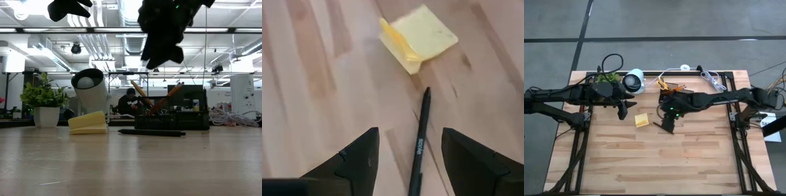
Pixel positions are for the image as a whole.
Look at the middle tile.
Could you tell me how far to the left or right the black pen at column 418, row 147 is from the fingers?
right 1.6 centimeters
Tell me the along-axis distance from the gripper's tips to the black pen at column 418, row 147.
approximately 10.5 centimeters
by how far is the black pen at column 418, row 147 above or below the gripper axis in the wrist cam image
down 7.6 centimeters
